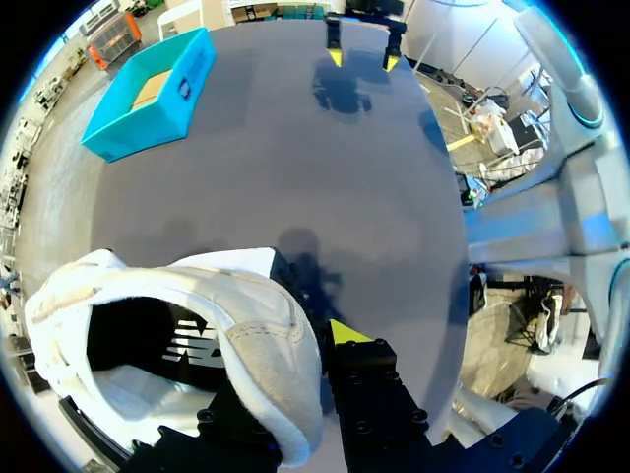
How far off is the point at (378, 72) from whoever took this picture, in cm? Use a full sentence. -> Seen from the camera, the point at (378, 72) lies at a depth of 44.1 centimetres.
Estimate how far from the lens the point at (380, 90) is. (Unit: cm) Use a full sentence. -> Looking through the camera, the point at (380, 90) is about 42.9 centimetres away.
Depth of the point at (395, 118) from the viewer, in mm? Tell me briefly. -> The depth of the point at (395, 118) is 418 millimetres.
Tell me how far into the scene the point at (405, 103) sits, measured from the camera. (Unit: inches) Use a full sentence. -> The range from the camera to the point at (405, 103) is 16.9 inches.
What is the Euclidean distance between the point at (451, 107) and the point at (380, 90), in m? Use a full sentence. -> The distance separating the point at (451, 107) and the point at (380, 90) is roughly 1.812 metres.
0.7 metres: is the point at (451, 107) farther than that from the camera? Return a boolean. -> True
